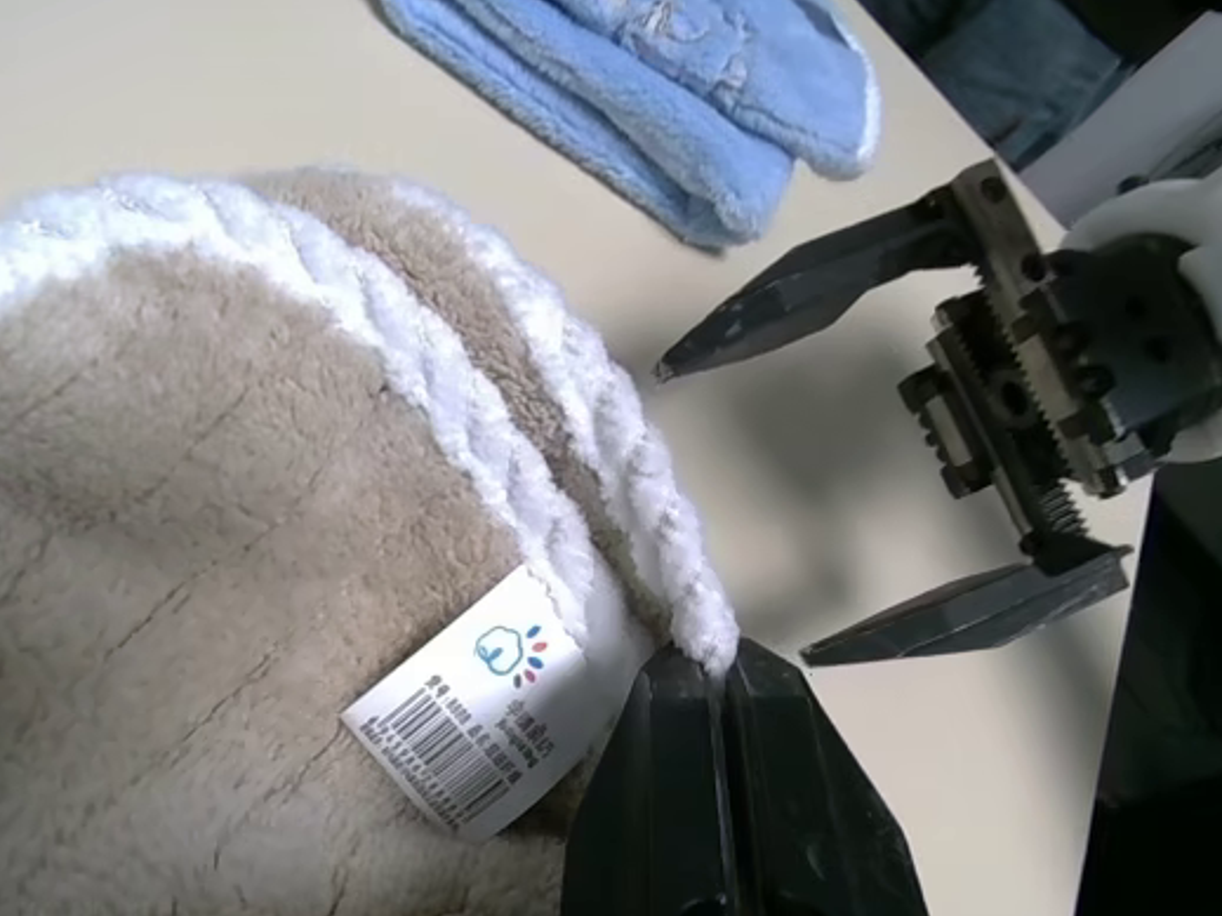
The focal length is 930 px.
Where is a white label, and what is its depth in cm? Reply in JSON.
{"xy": [476, 731], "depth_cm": 12.6}
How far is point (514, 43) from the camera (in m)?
0.289
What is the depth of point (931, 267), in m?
0.219
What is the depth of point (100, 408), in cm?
11.7
